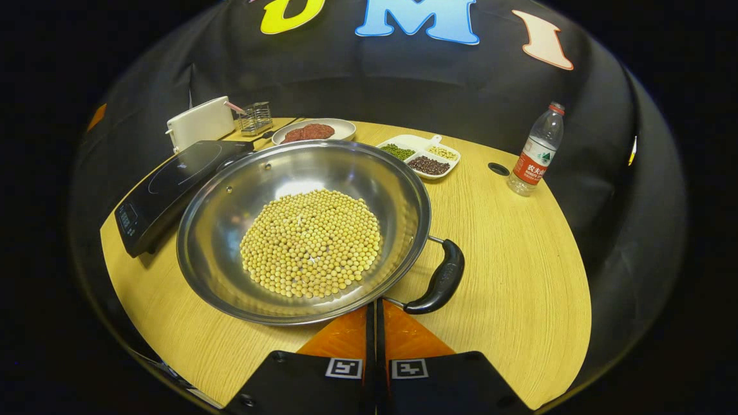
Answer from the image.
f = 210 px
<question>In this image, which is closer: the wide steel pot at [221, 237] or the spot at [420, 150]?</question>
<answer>The wide steel pot at [221, 237]</answer>
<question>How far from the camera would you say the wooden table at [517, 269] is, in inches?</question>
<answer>About 8.1 inches</answer>
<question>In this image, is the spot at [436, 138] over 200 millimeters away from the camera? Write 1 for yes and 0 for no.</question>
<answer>1</answer>
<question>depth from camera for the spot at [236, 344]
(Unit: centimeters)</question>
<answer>About 13.1 centimeters</answer>
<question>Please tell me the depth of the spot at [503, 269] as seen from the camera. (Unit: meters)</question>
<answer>About 0.209 meters</answer>
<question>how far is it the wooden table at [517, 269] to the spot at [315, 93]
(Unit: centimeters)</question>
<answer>About 74.9 centimeters</answer>
